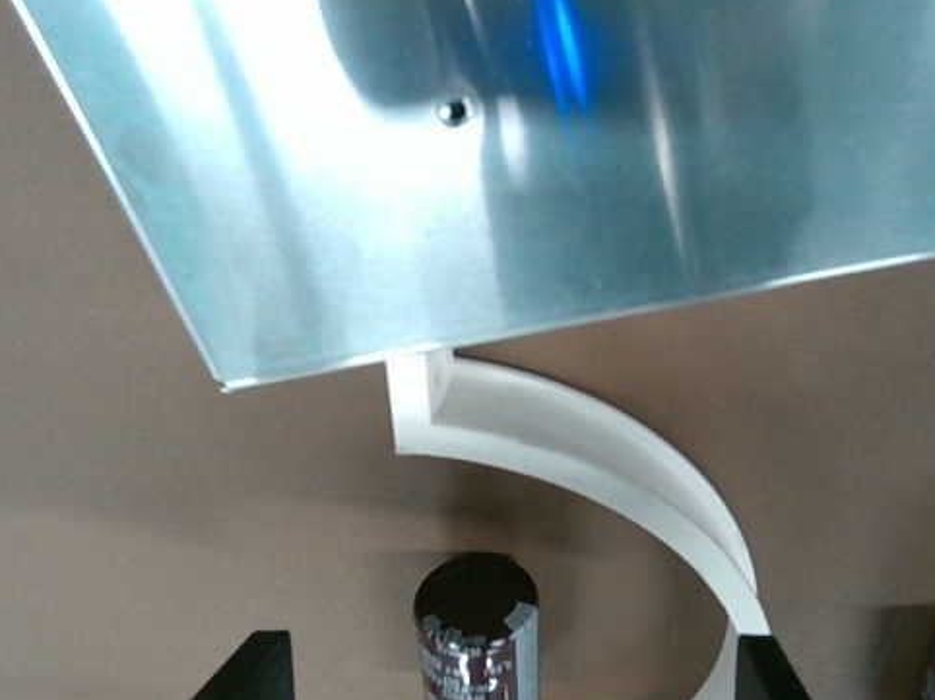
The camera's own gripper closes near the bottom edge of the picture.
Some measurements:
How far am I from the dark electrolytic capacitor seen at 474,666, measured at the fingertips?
0.012 metres

